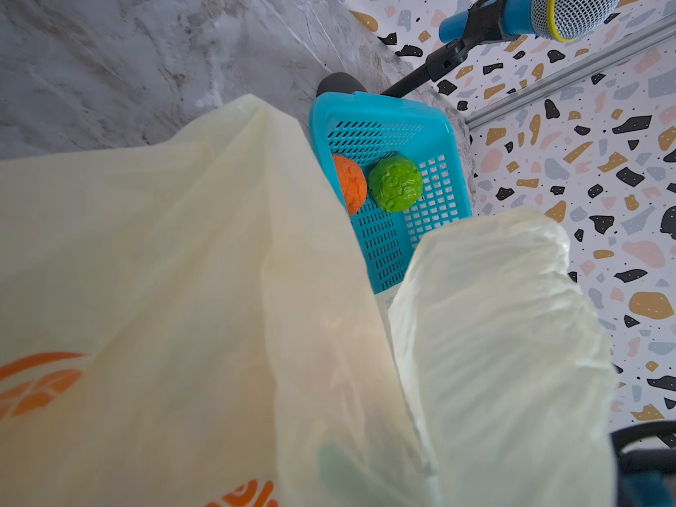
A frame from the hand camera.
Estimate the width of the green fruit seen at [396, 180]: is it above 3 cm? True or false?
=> True.
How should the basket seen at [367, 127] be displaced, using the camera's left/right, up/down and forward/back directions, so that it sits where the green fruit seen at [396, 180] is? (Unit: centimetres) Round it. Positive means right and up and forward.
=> +4, -3, +9
